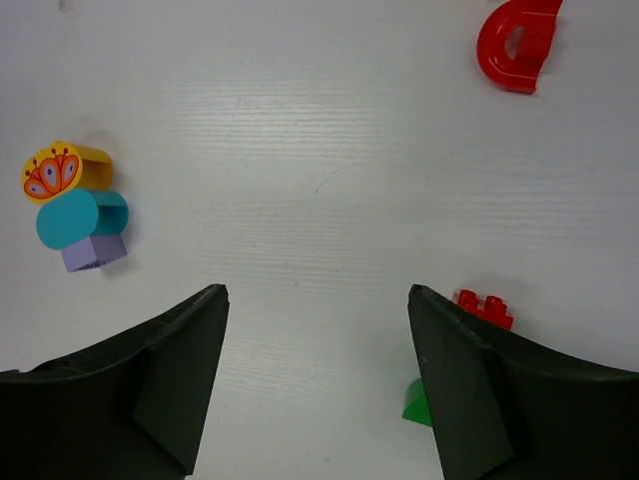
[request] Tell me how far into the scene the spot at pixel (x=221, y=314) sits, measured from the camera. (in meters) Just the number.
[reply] 0.145
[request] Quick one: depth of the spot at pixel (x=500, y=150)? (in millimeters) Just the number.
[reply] 242
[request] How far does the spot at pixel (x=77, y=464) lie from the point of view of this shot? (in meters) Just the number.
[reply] 0.063
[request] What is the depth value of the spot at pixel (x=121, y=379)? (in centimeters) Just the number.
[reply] 7.3
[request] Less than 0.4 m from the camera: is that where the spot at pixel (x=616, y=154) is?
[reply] yes
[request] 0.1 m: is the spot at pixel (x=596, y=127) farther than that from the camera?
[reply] yes
